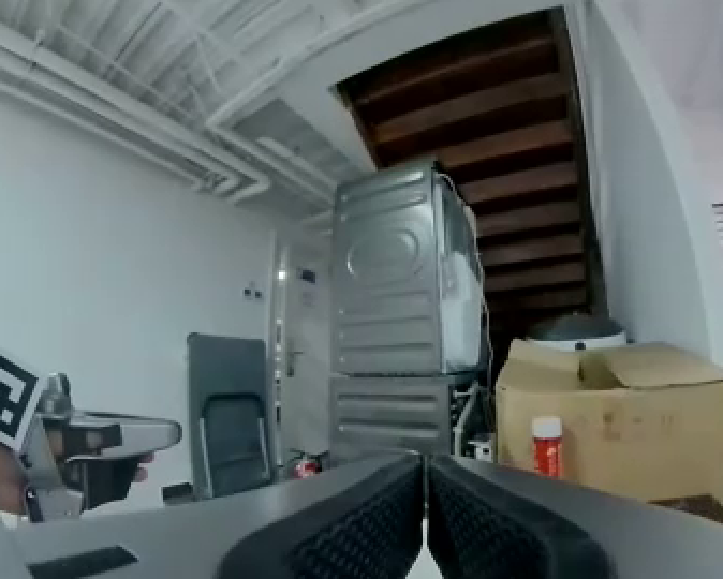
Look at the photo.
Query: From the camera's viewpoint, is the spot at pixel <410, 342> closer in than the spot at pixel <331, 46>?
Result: yes
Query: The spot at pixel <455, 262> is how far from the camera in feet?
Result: 3.9 feet
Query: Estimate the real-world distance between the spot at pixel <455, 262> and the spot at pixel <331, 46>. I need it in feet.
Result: 3.8 feet
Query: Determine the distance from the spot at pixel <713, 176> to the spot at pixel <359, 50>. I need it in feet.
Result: 15.5 feet
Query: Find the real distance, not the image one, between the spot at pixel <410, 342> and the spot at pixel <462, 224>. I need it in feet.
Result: 1.9 feet
